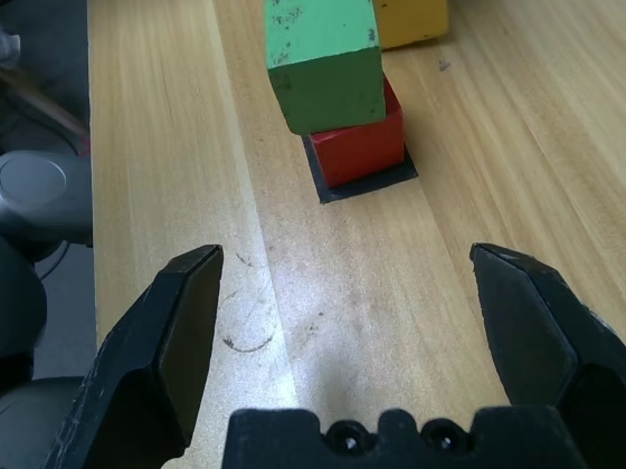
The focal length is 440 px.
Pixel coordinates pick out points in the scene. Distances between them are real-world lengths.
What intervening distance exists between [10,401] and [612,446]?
0.385m

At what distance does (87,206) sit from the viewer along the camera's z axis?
435 millimetres

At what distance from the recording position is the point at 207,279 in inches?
4.40

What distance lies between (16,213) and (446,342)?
39.7 cm

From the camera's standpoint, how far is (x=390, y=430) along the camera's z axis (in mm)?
61

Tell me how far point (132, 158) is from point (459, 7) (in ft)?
0.670

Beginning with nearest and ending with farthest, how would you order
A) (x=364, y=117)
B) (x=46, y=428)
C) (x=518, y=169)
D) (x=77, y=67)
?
(x=364, y=117)
(x=518, y=169)
(x=46, y=428)
(x=77, y=67)

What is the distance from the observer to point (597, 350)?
0.078m

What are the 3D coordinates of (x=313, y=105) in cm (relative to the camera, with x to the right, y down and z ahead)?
(0.0, -4.9, 16.7)

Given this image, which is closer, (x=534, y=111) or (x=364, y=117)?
(x=364, y=117)

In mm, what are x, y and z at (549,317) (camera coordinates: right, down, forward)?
(46, 16, 86)

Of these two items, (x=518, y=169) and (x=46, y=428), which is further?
(x=46, y=428)

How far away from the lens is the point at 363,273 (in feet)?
0.648

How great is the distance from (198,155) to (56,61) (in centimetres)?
156.8

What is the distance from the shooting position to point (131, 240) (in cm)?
22.5

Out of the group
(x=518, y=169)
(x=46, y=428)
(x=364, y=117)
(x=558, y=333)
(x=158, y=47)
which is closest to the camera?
(x=558, y=333)

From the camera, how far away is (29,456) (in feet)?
1.021

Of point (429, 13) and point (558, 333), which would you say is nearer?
point (558, 333)

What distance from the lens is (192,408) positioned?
9.5 centimetres

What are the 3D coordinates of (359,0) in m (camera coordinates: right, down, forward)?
(0.016, -0.082, 0.155)

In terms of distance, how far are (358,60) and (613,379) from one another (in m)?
0.119

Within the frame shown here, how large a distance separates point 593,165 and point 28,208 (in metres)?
0.439

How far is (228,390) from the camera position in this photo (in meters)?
0.186
